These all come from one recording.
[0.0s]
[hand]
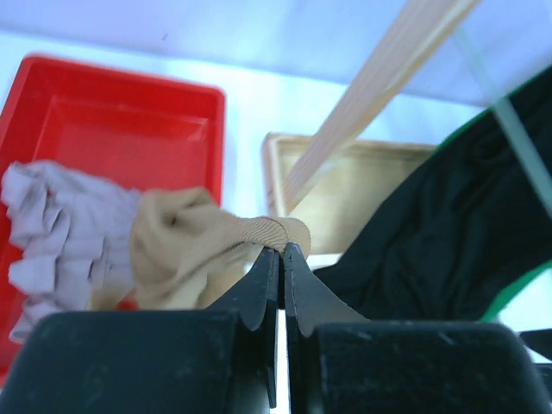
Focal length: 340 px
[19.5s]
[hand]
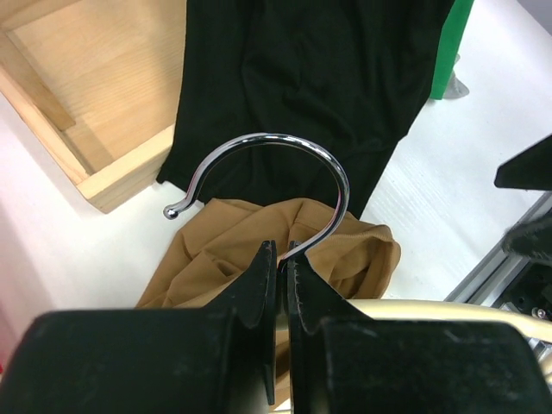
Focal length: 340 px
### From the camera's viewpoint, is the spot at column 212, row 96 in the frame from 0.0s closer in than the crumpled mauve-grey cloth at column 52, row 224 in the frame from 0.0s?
no

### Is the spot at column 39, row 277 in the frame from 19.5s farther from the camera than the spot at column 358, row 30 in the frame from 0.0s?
no

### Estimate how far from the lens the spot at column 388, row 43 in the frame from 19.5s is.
approx. 35.2 cm

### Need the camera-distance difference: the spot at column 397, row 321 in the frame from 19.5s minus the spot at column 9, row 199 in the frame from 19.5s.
approx. -27.5 cm

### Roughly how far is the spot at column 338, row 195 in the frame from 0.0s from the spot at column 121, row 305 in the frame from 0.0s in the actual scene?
approx. 40.3 cm

